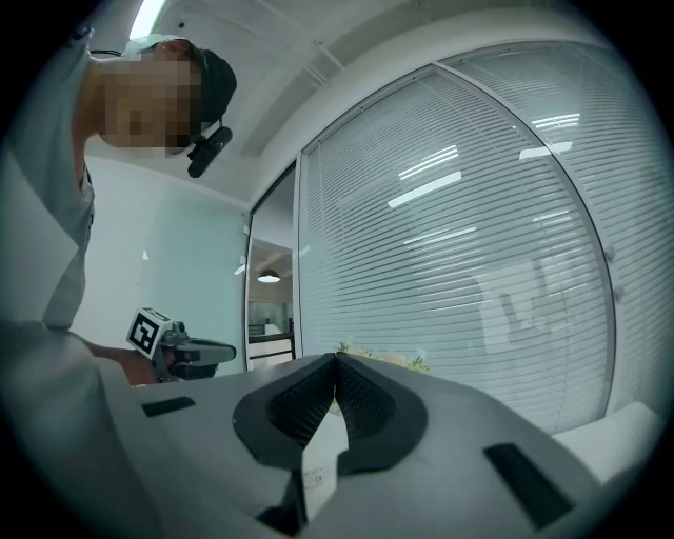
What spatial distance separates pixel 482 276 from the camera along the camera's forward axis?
0.316 m

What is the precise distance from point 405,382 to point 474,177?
22.42 inches

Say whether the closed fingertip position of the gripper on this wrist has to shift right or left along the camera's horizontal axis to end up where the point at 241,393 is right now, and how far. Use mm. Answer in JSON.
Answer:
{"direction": "left", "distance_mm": 33}

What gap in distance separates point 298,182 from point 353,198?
0.521m

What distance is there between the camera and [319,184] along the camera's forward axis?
0.823 meters

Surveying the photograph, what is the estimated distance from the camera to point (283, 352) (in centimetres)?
185.7

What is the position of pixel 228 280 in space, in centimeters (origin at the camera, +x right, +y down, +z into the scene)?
(-100.4, 7.8, 129.5)

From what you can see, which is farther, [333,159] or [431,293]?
[333,159]

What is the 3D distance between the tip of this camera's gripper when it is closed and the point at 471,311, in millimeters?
408

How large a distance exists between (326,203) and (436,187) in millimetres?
496

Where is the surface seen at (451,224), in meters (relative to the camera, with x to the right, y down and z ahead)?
(0.322, -0.134, 0.383)

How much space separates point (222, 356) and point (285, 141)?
6.118 ft

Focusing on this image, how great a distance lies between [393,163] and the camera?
53.3cm

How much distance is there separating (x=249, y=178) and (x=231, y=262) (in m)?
1.306

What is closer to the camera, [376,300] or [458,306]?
[458,306]

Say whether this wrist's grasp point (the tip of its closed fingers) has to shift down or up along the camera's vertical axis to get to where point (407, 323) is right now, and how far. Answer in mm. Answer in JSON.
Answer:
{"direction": "down", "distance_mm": 98}

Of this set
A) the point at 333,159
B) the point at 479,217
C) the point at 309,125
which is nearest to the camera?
the point at 479,217

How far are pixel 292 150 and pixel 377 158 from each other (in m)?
0.959

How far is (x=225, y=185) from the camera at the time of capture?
160.2 centimetres

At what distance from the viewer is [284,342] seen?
1.903 m

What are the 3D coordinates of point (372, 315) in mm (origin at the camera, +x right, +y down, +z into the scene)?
(116, 143, 508)

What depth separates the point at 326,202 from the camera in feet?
2.460

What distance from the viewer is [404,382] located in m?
0.061

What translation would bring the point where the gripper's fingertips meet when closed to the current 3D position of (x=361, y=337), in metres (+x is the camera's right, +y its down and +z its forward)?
(0.091, 0.171, 0.412)

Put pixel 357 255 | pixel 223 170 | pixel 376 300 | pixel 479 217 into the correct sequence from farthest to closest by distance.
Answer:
pixel 223 170
pixel 357 255
pixel 376 300
pixel 479 217

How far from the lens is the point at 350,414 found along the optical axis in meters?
0.077
